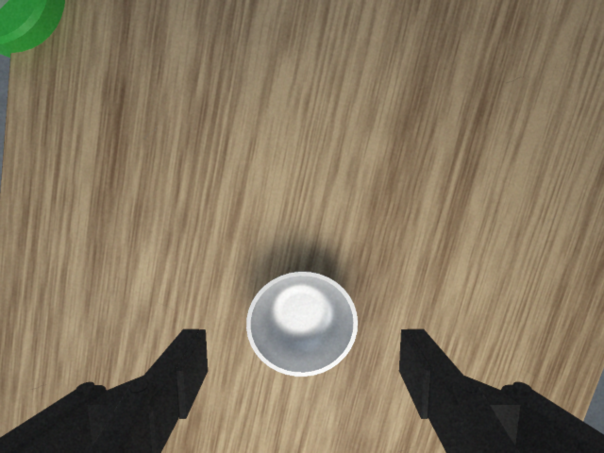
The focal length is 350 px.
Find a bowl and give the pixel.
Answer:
[302,324]

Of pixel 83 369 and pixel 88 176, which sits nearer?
pixel 88 176

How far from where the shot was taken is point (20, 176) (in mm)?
269

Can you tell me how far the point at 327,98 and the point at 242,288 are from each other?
6.46 inches

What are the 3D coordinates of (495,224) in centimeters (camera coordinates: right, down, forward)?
(15.7, -0.2, 28.5)

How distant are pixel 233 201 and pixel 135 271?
98mm

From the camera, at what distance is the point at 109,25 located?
25.3cm

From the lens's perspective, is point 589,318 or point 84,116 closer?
point 84,116

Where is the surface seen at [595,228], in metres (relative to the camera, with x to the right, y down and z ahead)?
(0.240, 0.002, 0.288)

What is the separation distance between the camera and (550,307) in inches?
11.76

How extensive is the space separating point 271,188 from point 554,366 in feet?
0.954

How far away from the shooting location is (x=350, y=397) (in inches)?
12.13

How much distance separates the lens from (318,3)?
0.254 metres

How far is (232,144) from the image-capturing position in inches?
10.60

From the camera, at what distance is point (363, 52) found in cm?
26.1

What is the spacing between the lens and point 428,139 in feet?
0.894

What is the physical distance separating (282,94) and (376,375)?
24.4 cm
